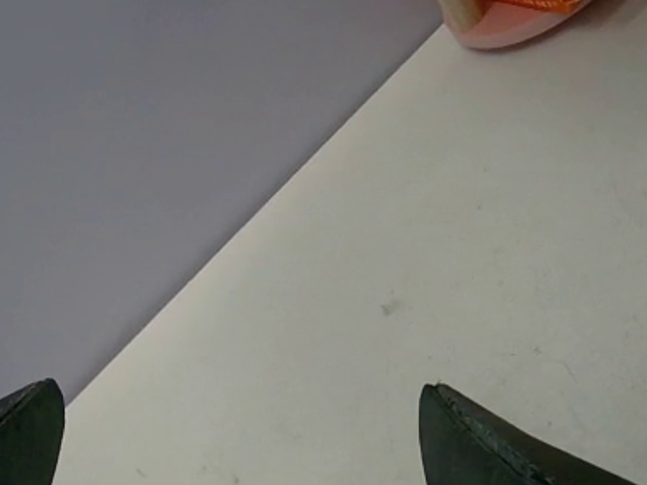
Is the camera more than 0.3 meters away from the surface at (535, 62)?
Yes.
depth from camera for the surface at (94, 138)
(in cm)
Depth: 65.8 centimeters.
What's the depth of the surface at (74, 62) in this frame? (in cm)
61.9 centimeters from the camera.
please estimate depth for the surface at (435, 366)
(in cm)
About 49.1 centimeters.
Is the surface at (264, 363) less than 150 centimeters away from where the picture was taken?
Yes.
